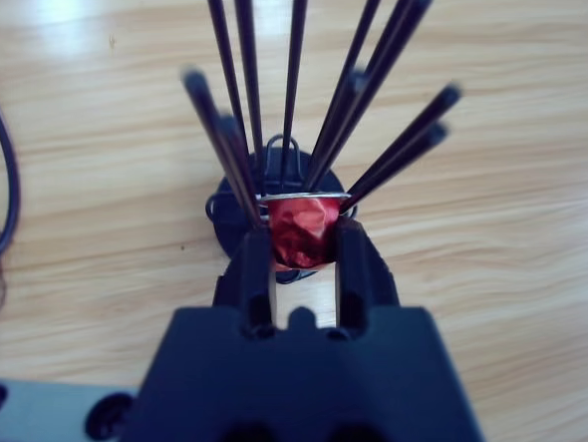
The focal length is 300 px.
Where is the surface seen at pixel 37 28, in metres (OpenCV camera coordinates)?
(-0.221, -0.166, 0.258)

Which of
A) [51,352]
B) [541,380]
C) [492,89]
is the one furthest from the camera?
[492,89]

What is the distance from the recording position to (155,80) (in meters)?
0.259

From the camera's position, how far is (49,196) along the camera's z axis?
0.236 m

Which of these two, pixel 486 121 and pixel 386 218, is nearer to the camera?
pixel 386 218

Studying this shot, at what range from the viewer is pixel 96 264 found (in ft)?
0.755

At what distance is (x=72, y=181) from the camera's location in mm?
239

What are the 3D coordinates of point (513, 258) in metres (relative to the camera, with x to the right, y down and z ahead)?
(0.198, 0.034, 0.260)

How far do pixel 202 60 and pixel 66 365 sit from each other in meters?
0.268

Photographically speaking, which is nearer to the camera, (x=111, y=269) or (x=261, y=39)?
(x=111, y=269)

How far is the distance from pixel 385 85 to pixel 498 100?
11.4 cm

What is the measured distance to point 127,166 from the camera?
245mm

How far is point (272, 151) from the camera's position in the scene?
0.248m

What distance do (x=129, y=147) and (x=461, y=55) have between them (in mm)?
315

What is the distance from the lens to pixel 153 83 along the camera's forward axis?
25.8 cm

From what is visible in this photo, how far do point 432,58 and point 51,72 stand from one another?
33.6cm

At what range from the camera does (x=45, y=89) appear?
24.9 cm

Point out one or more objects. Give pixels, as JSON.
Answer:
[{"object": "red capsule", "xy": [302, 229]}]
